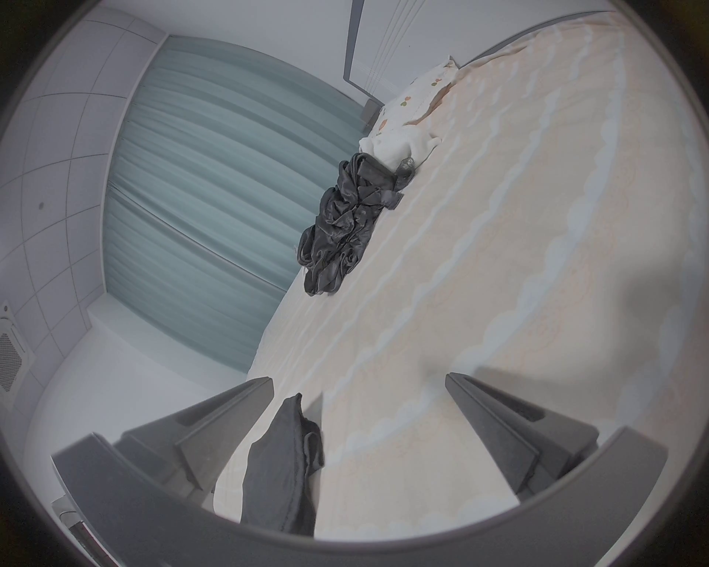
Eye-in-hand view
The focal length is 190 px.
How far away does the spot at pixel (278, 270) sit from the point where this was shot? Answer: 5.6 ft.
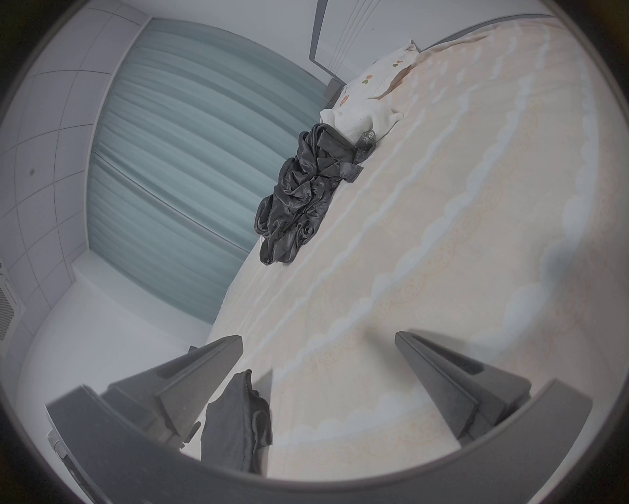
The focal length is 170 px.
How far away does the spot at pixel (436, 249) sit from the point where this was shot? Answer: 0.3 ft.
